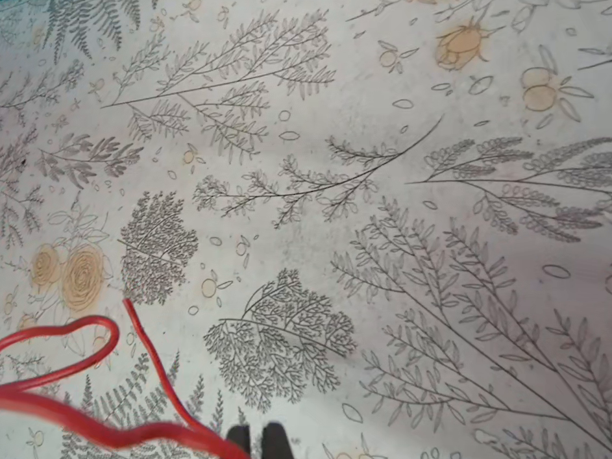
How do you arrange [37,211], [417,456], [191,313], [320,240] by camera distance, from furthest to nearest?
[37,211] → [191,313] → [320,240] → [417,456]

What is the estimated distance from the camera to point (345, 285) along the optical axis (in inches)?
7.55

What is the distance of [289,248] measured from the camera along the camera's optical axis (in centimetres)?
20.5

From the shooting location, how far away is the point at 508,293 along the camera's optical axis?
0.167 metres

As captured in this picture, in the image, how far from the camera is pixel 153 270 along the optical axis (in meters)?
0.237

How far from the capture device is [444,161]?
184 millimetres

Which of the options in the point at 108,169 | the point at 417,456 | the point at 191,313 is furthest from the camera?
the point at 108,169

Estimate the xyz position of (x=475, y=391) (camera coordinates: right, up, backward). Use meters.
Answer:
(0.059, -0.053, -0.166)

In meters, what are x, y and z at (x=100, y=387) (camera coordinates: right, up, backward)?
(-0.116, -0.082, -0.238)

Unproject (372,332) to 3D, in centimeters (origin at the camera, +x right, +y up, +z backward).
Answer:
(2.6, -3.9, -18.4)

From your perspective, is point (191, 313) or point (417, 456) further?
point (191, 313)

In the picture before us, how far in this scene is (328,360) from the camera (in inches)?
7.43

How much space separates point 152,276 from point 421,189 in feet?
0.483

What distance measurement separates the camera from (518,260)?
0.551 ft

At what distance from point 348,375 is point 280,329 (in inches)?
1.38

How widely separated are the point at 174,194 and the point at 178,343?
7.7 cm

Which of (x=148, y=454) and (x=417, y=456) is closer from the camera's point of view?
(x=417, y=456)

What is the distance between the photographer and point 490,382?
0.165 m

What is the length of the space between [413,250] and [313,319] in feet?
0.166

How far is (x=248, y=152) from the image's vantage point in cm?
22.5

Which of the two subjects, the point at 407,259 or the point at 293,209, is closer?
the point at 407,259

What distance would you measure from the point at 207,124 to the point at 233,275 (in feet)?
0.273

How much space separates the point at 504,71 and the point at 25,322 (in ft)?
0.999
